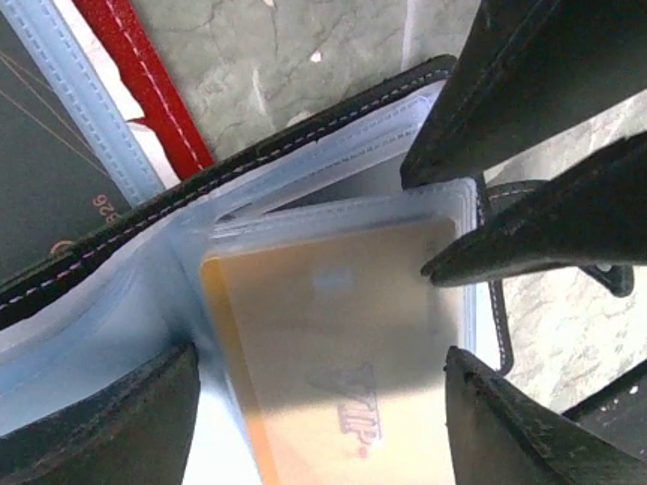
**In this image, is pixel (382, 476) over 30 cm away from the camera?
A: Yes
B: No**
B

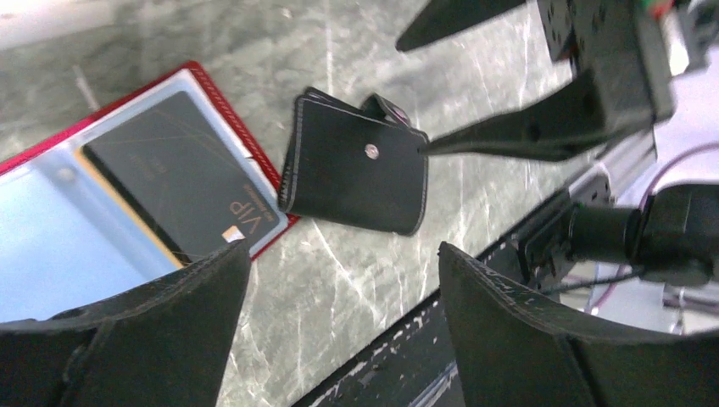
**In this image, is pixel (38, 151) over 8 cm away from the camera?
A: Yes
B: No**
A

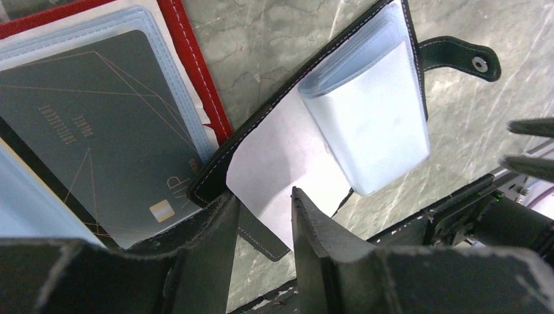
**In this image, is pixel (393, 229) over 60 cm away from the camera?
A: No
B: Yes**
A

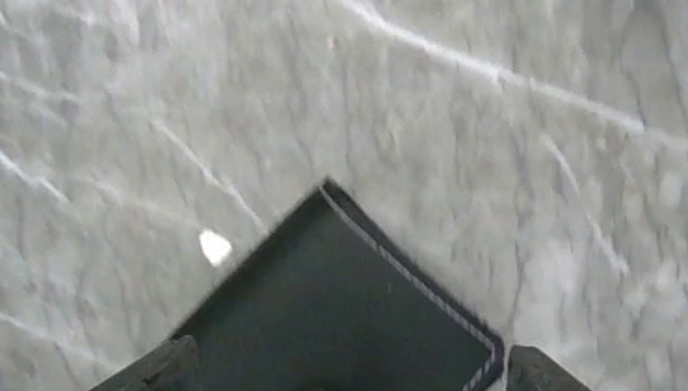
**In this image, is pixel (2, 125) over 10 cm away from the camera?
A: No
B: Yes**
B

